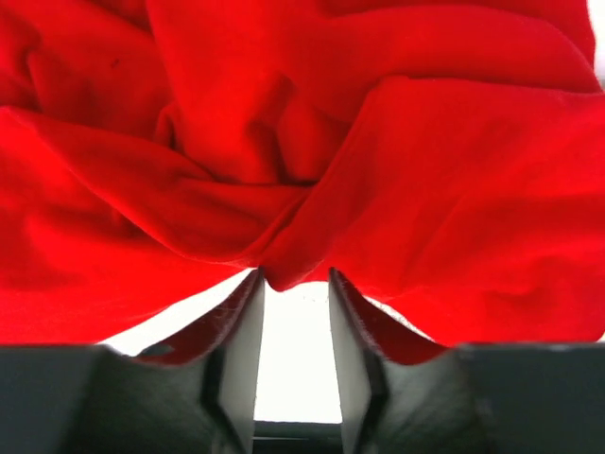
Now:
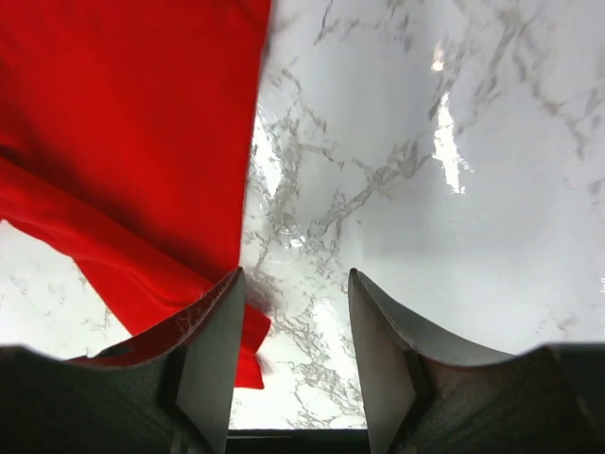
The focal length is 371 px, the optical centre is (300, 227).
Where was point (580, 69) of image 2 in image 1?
out of view
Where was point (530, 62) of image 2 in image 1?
out of view
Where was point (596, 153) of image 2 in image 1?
out of view
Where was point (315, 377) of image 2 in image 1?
hidden
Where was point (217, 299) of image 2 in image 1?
on the gripper
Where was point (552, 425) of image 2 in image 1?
on the gripper
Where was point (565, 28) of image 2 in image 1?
out of view
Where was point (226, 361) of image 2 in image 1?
on the gripper
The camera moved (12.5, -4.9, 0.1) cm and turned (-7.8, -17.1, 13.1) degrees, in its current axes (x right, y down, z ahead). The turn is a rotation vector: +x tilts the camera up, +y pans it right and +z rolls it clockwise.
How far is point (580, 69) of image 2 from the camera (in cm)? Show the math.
In image 1: out of view, so can't triangulate
Depth by eye ≈ 11.3 cm
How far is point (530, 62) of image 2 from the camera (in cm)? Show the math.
In image 1: out of view, so can't triangulate
Depth by eye ≈ 11.5 cm
